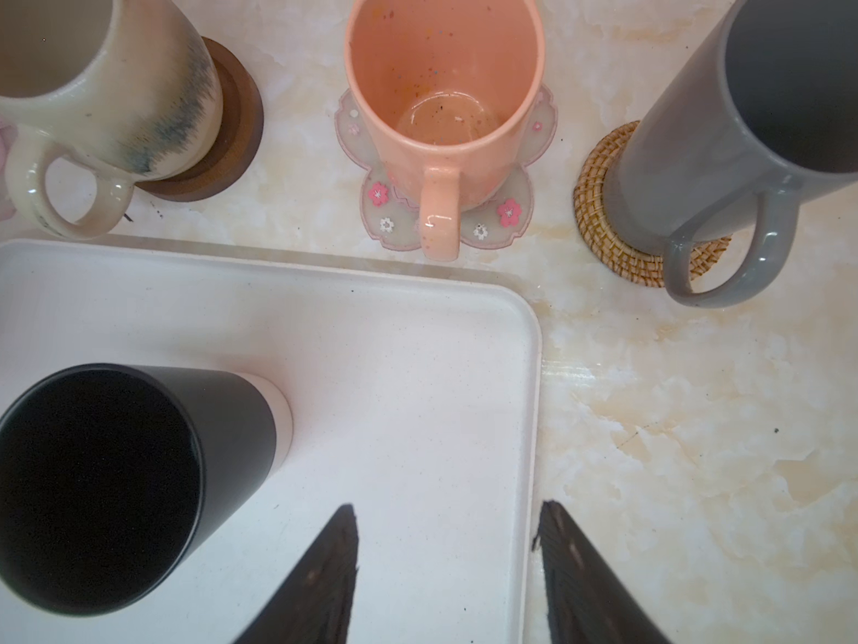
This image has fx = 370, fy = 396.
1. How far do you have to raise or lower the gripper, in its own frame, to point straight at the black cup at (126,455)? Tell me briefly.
Move the gripper 6.0 cm down.
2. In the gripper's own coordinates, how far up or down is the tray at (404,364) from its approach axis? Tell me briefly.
It's 4.9 cm down.
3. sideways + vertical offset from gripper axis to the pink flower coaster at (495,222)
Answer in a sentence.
It's 3.6 cm right and 2.7 cm up in the gripper's frame.
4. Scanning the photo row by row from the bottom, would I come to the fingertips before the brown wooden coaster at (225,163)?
Yep.
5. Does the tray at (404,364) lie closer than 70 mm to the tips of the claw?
nope
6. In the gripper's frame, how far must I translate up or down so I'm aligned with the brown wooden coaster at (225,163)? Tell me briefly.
The gripper should go 6.1 cm up.
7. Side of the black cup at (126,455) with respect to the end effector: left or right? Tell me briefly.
The black cup at (126,455) lies to the gripper's left.
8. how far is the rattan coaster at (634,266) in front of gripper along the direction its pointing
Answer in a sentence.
The forward distance from the fingertips along the approach axis to the rattan coaster at (634,266) is 16.8 cm.
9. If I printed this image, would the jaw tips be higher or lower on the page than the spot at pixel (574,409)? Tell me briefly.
In the image, the jaw tips appear lower than the spot at pixel (574,409).
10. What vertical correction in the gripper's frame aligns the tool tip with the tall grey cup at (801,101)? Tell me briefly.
Move the gripper 9.4 cm up.
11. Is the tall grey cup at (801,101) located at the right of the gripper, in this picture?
yep
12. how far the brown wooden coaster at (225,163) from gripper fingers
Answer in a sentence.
Measured at the fingertips, my distance to the brown wooden coaster at (225,163) is 25.9 cm.
